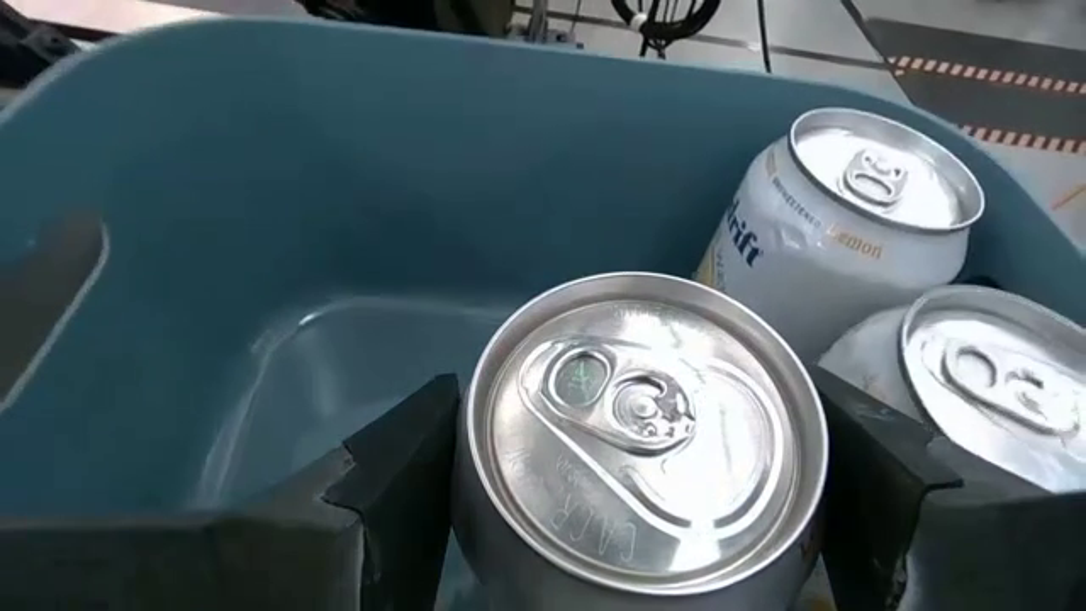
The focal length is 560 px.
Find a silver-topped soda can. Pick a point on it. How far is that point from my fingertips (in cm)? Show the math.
Where the fingertips would meet: pixel (601, 402), depth ≈ 10.9 cm
Silver-topped soda can: pixel (642, 457), depth ≈ 8.3 cm
Ahead = object depth − fingertip depth = 8.3 − 10.9 = -2.6 cm
Right of the fingertips ≈ 0.4 cm
Down from the fingertips ≈ 0.4 cm
Total distance = √(ahead² + right² + down²) = √((-2.6)² + 0.4² + 0.4²) = 2.7 cm
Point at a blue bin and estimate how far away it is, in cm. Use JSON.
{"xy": [352, 180], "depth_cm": 21.1}
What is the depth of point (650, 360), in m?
0.092
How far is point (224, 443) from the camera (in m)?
0.202
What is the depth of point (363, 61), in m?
0.181
